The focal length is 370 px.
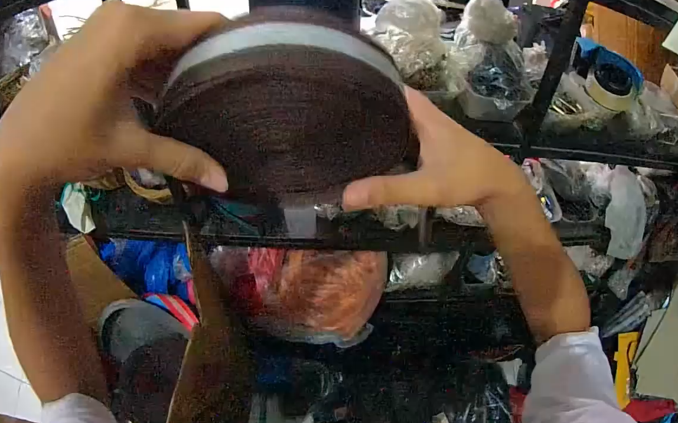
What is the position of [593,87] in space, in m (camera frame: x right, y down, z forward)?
(0.440, -0.209, 0.488)

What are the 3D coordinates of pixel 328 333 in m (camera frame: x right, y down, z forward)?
(-0.025, 0.280, 0.800)

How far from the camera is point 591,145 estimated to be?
50.7 centimetres

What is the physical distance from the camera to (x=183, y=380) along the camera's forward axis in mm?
744

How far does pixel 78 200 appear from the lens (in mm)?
676

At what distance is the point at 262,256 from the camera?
2.387 ft

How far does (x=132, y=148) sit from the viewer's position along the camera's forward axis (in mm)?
148

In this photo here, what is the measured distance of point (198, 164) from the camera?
170 millimetres

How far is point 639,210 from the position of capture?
0.590m

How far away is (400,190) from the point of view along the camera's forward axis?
0.725ft

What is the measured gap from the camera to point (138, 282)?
0.709m
